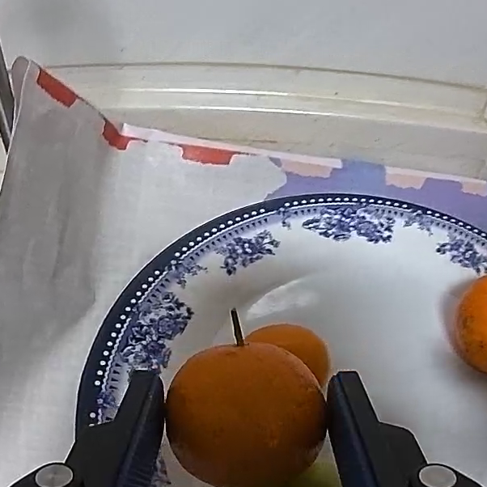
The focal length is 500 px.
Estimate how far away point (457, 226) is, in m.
0.23
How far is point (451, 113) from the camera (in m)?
0.25
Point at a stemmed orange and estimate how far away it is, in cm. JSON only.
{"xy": [244, 415], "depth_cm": 10.3}
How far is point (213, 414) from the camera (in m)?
0.10
